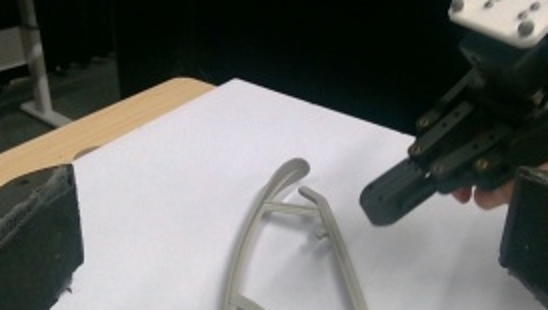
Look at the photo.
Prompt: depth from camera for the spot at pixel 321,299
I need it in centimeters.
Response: 32 centimeters.

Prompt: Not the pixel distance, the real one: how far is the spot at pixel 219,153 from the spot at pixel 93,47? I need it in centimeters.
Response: 231 centimeters.

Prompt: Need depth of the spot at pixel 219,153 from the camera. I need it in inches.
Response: 19 inches.

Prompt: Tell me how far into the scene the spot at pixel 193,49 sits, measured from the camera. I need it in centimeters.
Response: 150 centimeters.

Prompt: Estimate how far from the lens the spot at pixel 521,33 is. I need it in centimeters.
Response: 20 centimeters.

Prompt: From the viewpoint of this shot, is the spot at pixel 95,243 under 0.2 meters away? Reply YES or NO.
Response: NO.

